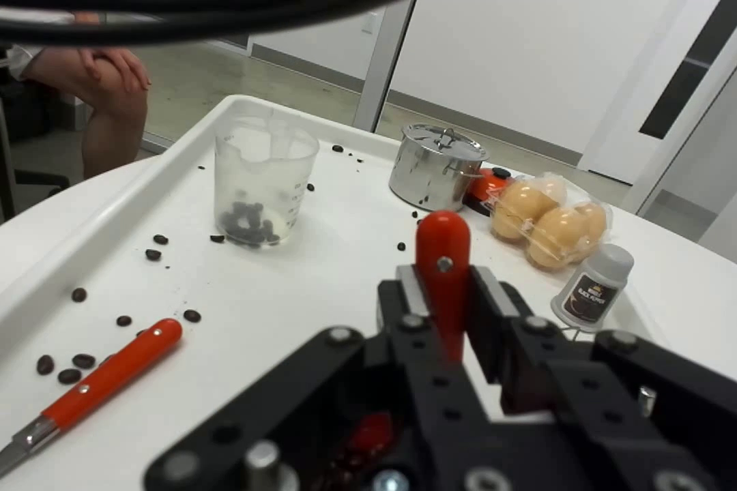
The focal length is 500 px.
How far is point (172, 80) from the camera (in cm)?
245.7
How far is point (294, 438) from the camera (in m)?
0.096
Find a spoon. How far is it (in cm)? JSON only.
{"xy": [443, 272], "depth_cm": 16.2}
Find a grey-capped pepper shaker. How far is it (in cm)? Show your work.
Location: (596, 290)
Edge pixels: (568, 324), (626, 251)
Apparent size = √((626 − 568)² + (324 − 251)²) = 93 px
True size ≈ 7.7 cm
Depth = focal length × true size ÷ apparent size = 500 × 7.7 ÷ 93 = 41.4 cm
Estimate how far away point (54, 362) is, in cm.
27.0
